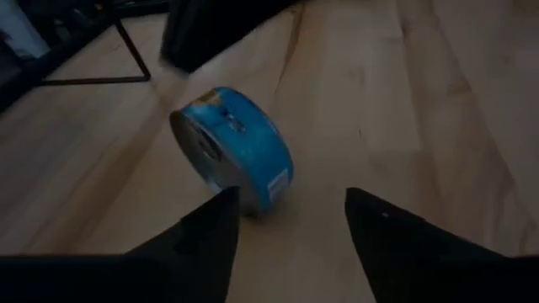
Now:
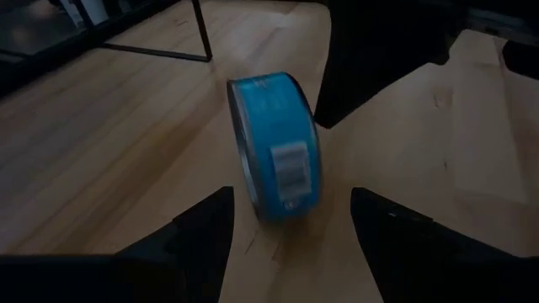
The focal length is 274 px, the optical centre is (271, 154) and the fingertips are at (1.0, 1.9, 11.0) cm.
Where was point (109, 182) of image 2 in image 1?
[71, 211]
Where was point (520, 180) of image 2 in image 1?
[417, 132]
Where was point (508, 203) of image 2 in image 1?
[407, 153]
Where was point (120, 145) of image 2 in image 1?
[76, 176]
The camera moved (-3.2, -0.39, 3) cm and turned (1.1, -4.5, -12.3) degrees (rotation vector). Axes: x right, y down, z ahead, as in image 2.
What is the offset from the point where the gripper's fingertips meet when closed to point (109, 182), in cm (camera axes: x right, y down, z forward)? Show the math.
In image 1: (71, 211)
Lens distortion: small, but there's too little parallax to triangulate reliably
Depth by eye ≈ 21.3 cm
Right of the camera = (x - centre x) * depth / focal length = (109 - 271) * 21.3 / 274 = -12.6 cm
Down from the camera = (y - centre y) * depth / focal length = (182 - 154) * 21.3 / 274 = 2.2 cm
Offset = (right, down, depth) - fingertips = (-12.6, 2.2, 21.3) - (1.0, 1.9, 11.0) = (-13.6, 0.3, 10.3) cm
Between the fingers? no
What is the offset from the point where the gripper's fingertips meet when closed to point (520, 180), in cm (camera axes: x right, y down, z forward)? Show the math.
In image 1: (417, 132)
Lens distortion: small
Corrected for the turn = (417, 132) rotated by (-1.1, 4.5, 12.3) degrees = (447, 172)
Shift in x = 447 - 520 = -73 px
Pixels from centre = 447 - 271 = 176 px
Depth = (focal length * move right - pixels from centre * move ahead) / shift = (274 * (-3.2) - 176 * 3) / (-73) = (-876.8 - 528) / (-73) = -1404.8 / (-73) = 19.2 cm
Right of the camera ≈ 17.7 cm
Down from the camera ≈ 1.9 cm
Offset = (right, down, depth) - fingertips = (17.7, 1.9, 19.2) - (1.0, 1.9, 11.0) = (16.7, 0.0, 8.2) cm
Between the fingers? no
